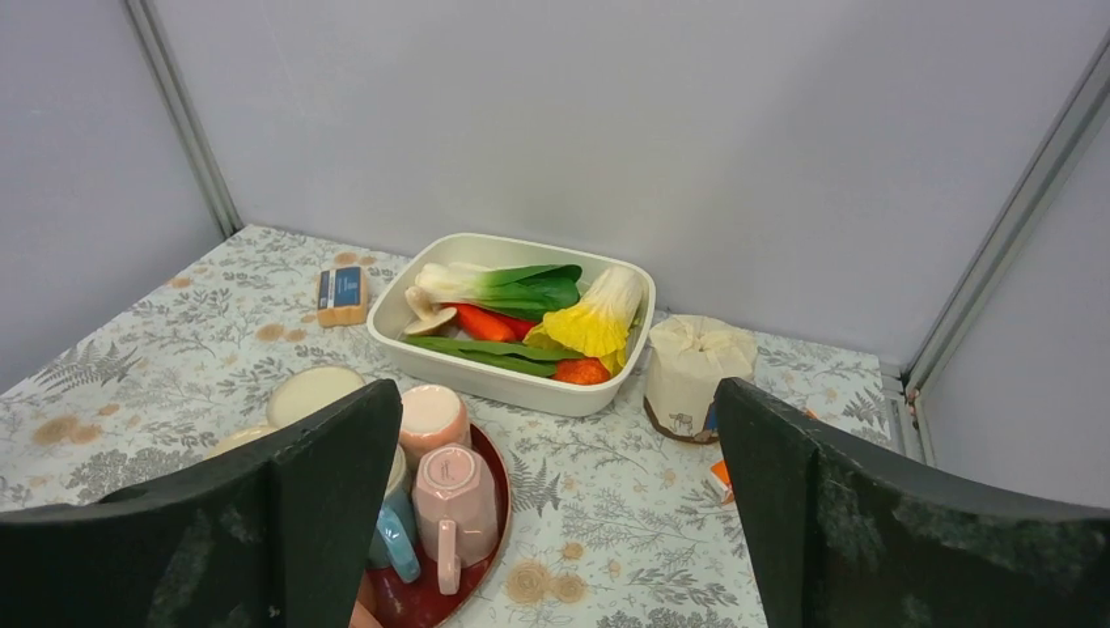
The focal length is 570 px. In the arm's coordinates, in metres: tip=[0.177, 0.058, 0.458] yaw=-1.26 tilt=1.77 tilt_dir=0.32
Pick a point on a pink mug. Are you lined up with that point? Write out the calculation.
Pink mug: at (453, 495)
Where the gripper would land if it went straight down: below the image
Gap right in the image ≈ -0.093 m
Gap up in the image ≈ 0.191 m
Image right, in the arm's axes = (cos(yaw), sin(yaw)) = (cos(-1.26), sin(-1.26)) = (0.306, -0.952)
Image up, in the arm's axes = (-sin(yaw), cos(yaw)) = (0.952, 0.306)
Move = gap right × image right + gap up × image up = -0.093 × (0.306, -0.952) + 0.191 × (0.952, 0.306) = (0.153, 0.147) m
Goal = tip + move = (0.177, 0.058) + (0.153, 0.147) = (0.330, 0.205) m
Distance to move = √(0.153² + 0.147²) = 0.212 m
Lined up (within 0.02 m)? 0.212 ≥ 0.02, so no
